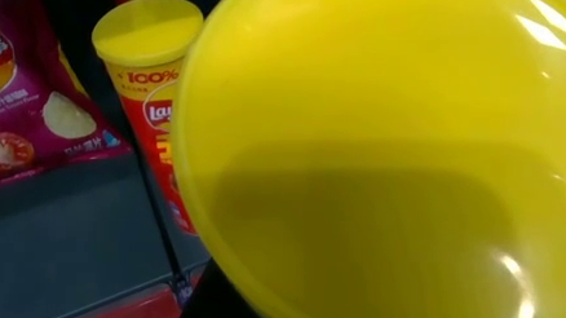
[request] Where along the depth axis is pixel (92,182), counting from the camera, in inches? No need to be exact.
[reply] Looks like 18 in.
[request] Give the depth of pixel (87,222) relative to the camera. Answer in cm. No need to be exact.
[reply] About 43 cm from the camera.
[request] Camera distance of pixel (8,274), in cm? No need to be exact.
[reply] Approximately 39 cm.
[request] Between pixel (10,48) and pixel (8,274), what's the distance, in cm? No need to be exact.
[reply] ~21 cm
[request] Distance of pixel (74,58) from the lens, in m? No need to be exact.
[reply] It's roughly 0.53 m from the lens.
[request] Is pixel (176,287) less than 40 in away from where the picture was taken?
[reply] yes
